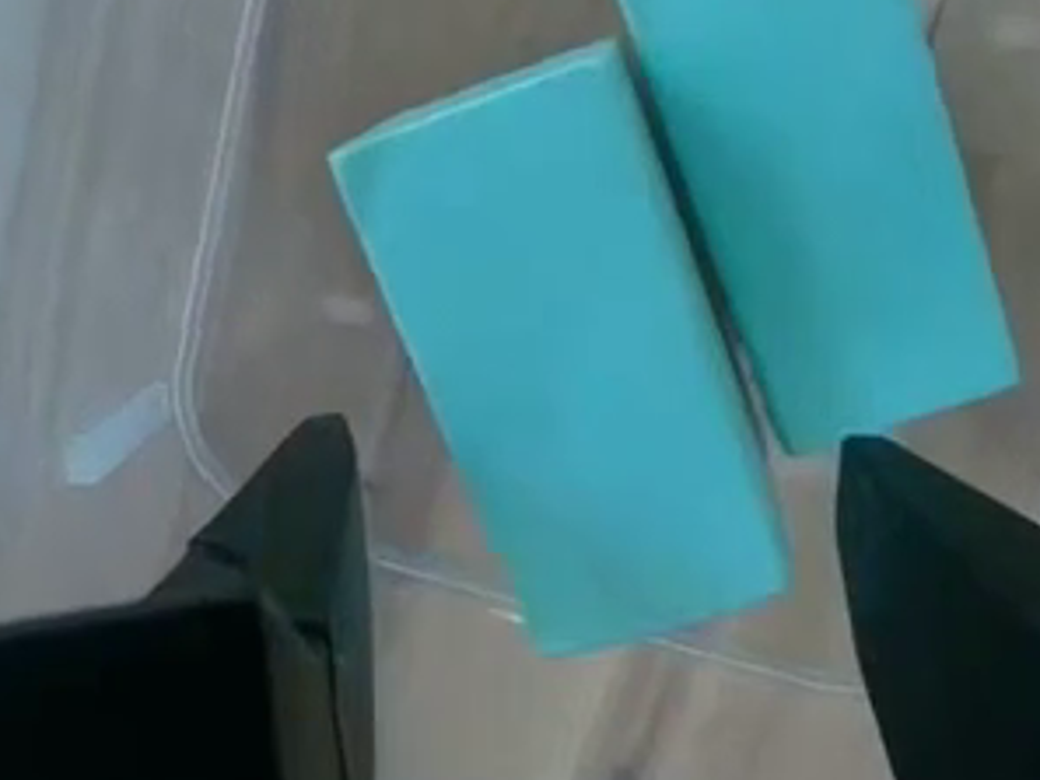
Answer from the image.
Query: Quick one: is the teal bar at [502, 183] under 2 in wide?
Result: yes
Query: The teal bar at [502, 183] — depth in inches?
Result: 4.3 in
